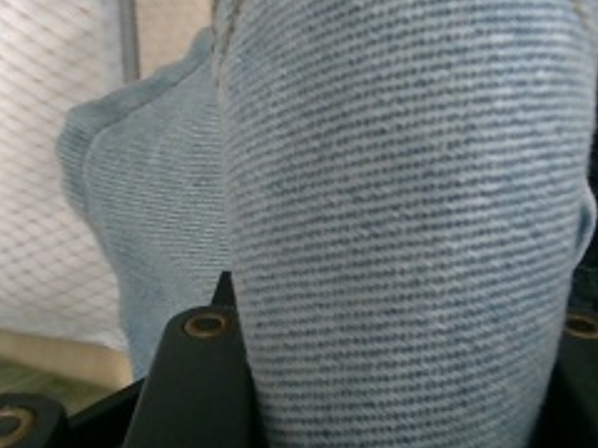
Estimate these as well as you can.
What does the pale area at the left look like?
Whitish, with a crisscross pattern
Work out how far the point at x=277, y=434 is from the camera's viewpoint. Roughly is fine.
About 65 mm.
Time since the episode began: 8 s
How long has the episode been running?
8 seconds
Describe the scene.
Light blue denim fabric fills most of the view, with a folded part sticking out to the left. Black gripper parts with brass-coloured rings are at the bottom. Behind them is a pale surface with a crisscross pattern.
